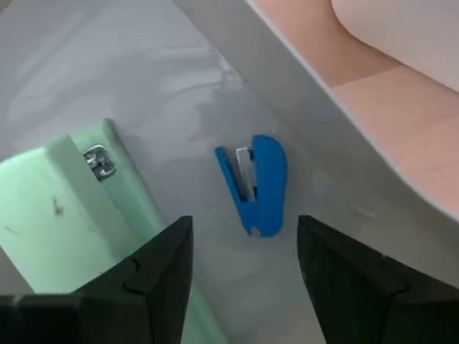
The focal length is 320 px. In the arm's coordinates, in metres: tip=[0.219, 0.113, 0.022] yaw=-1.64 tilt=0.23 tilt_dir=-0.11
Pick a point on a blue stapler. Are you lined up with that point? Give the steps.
Blue stapler: at (262, 163)
Spot straight below the gripper: (237, 207)
Gap right in the image ≈ 0.011 m
Gap up in the image ≈ 0.019 m
Image right, in the arm's axes = (cos(yaw), sin(yaw)) = (cos(-1.64), sin(-1.64)) = (-0.069, -0.998)
Image up, in the arm's axes = (-sin(yaw), cos(yaw)) = (0.998, -0.069)
Move = gap right × image right + gap up × image up = 0.011 × (-0.069, -0.998) + 0.019 × (0.998, -0.069) = (0.018, -0.012) m
Target = tip + move = (0.219, 0.113) + (0.018, -0.012) = (0.237, 0.101) m
Distance to move = √(0.018² + (-0.012)²) = 0.022 m
Lined up (within 0.02 m)? 0.022 ≥ 0.02, so no
